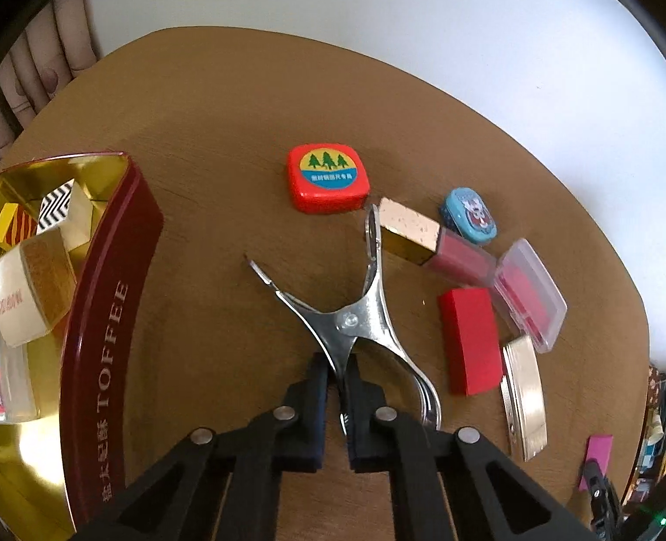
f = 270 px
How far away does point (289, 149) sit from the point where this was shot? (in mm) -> 164
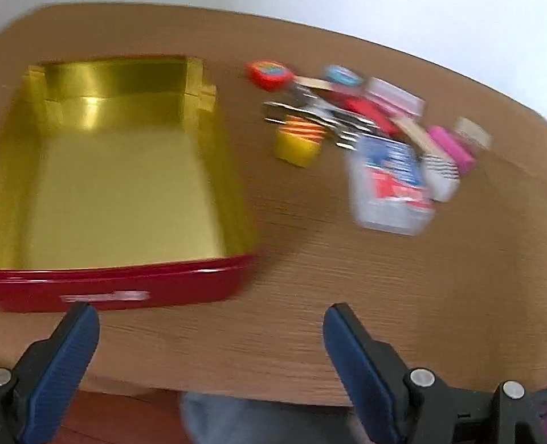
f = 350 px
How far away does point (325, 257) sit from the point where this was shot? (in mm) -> 277
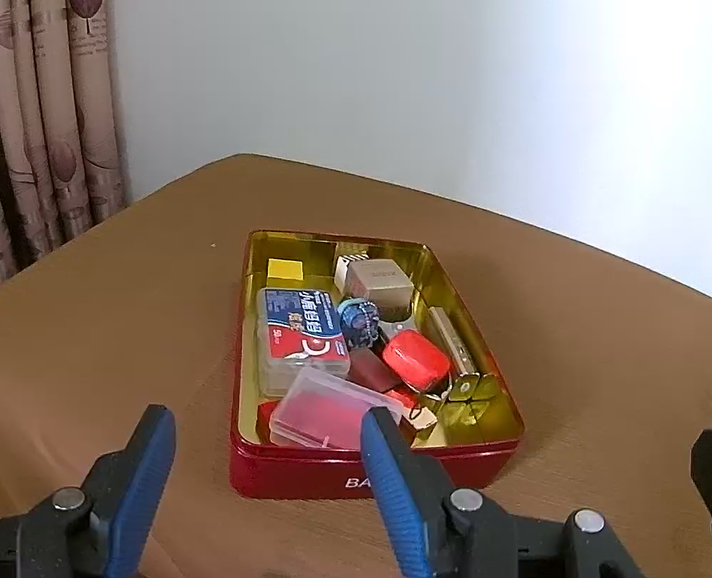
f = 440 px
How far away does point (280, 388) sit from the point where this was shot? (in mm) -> 286
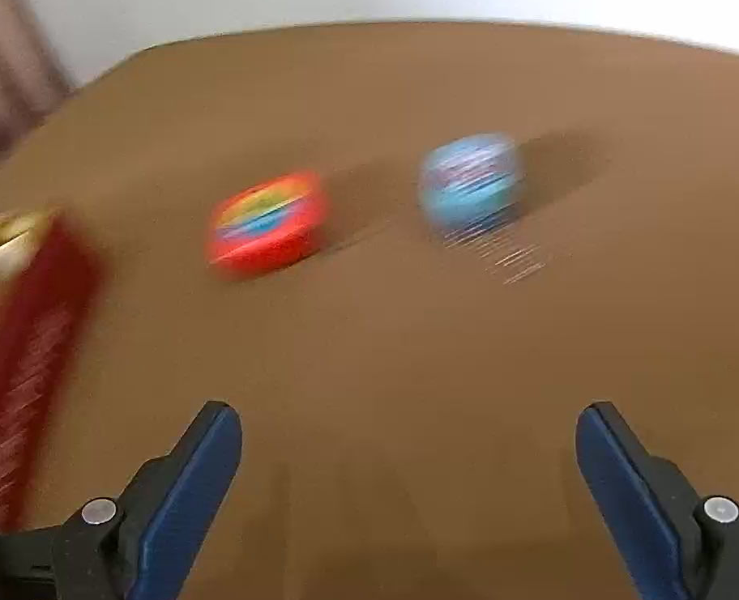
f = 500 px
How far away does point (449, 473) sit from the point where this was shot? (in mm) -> 140
